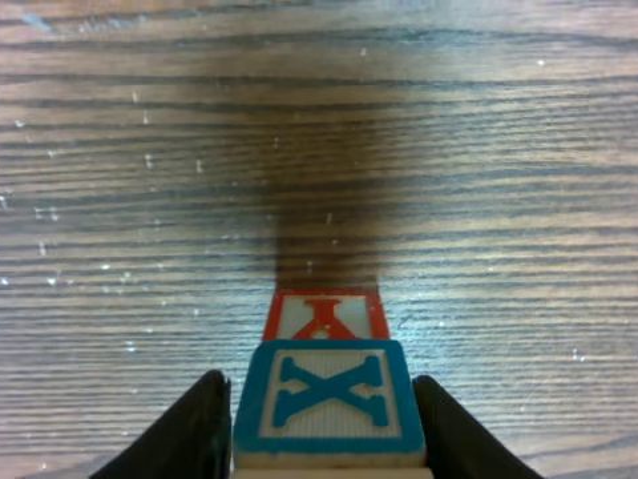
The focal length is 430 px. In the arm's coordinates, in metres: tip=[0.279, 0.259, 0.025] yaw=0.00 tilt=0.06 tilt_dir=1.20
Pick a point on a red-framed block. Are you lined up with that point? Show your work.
Red-framed block: pixel (311, 313)
Spot straight below the gripper: (327, 316)
Error right in the image: about -0.004 m
Error up in the image: about 0.009 m
Image right, in the arm's axes = (cos(yaw), sin(yaw)) = (cos(0.00), sin(0.00)) = (1.000, 0.000)
Image up, in the arm's axes = (-sin(yaw), cos(yaw)) = (0.000, 1.000)
Move = error right * image right + error up * image up = -0.004 * (1.000, 0.000) + 0.009 * (0.000, 1.000) = (-0.004, 0.009) m
Target = tip + move = (0.279, 0.259) + (-0.004, 0.009) = (0.275, 0.268) m
Distance to move = sqrt((-0.004)^2 + 0.009^2) = 0.010 m
Lined up (within 0.02 m)? 0.010 < 0.02, so yes
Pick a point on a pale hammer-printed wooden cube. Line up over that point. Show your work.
Pale hammer-printed wooden cube: pixel (328, 414)
Spot straight below the gripper: (327, 316)
Error right in the image: about -0.001 m
Error up in the image: about 0.015 m (as if seen from straight overhead; perspective puts the point's pixel below the landing spot)
Image right, in the arm's axes = (cos(yaw), sin(yaw)) = (cos(0.00), sin(0.00)) = (1.000, 0.000)
Image up, in the arm's axes = (-sin(yaw), cos(yaw)) = (0.000, 1.000)
Move = error right * image right + error up * image up = -0.001 * (1.000, 0.000) + 0.015 * (0.000, 1.000) = (-0.001, 0.015) m
Target = tip + move = (0.279, 0.259) + (-0.001, 0.015) = (0.278, 0.274) m
Distance to move = sqrt((-0.001)^2 + 0.015^2) = 0.015 m
Lined up before the move (within 0.02 m)? 0.015 < 0.02, so yes
